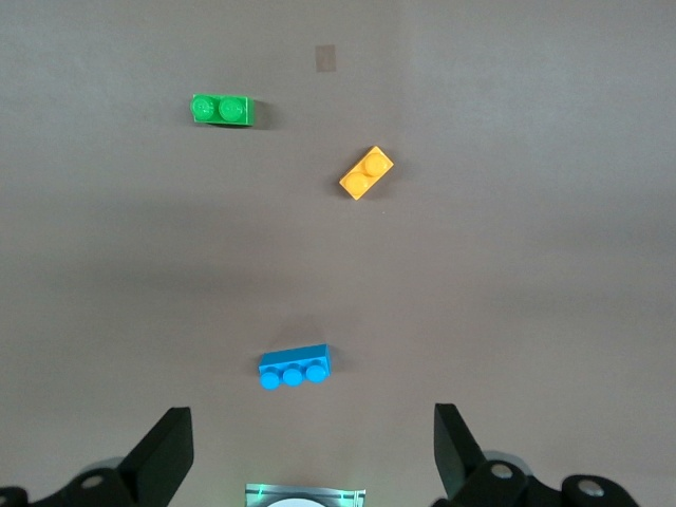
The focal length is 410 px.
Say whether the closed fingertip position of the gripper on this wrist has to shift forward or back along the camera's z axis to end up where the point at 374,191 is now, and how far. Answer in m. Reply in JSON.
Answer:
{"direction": "forward", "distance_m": 0.372}

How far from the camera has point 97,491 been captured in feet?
0.32

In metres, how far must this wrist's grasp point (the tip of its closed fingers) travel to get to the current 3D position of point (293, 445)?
0.55

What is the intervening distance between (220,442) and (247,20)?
1.981ft

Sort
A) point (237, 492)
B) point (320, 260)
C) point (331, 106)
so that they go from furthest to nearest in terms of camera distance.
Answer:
1. point (237, 492)
2. point (320, 260)
3. point (331, 106)

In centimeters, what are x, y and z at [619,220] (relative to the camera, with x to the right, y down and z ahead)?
(37.3, -5.1, 54.4)

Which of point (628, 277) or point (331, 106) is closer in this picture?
point (331, 106)

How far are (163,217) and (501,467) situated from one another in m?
0.53

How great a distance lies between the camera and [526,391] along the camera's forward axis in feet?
2.03

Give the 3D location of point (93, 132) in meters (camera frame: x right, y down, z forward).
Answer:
(-0.314, -0.159, 0.515)

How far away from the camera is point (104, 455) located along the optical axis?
2.153ft

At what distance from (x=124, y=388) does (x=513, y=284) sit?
1.960 feet

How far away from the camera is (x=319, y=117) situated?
0.51 m

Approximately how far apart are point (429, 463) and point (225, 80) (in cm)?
63.9

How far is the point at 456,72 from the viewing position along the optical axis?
494 mm

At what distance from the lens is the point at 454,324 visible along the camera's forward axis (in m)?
0.59

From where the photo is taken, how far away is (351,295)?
577 mm

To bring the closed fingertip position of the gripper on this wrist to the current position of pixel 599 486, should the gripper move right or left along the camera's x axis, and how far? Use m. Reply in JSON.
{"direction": "right", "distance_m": 0.070}

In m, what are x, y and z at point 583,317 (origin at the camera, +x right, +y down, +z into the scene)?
(0.349, 0.085, 0.585)

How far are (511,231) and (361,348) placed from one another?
26.5 cm

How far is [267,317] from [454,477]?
484 millimetres

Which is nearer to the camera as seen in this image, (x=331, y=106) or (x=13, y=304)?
(x=331, y=106)

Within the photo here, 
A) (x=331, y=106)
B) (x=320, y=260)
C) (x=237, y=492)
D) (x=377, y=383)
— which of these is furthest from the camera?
(x=237, y=492)

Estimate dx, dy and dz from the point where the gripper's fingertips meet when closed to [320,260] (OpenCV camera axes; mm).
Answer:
(-18, -59, 398)

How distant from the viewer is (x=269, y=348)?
601 millimetres

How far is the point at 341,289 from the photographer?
574 mm

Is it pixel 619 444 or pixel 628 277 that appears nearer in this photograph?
pixel 628 277
